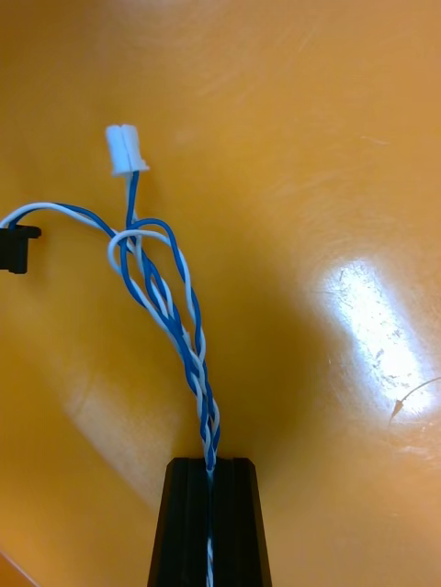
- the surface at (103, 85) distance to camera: 72 millimeters
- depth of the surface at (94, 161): 76 millimeters
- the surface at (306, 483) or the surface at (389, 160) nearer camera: the surface at (389, 160)
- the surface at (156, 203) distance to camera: 79 millimeters
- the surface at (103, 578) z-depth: 112 millimeters
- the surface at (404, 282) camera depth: 84 millimeters
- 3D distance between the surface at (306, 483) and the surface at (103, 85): 111 millimeters
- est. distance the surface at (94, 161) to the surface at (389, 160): 62 millimeters
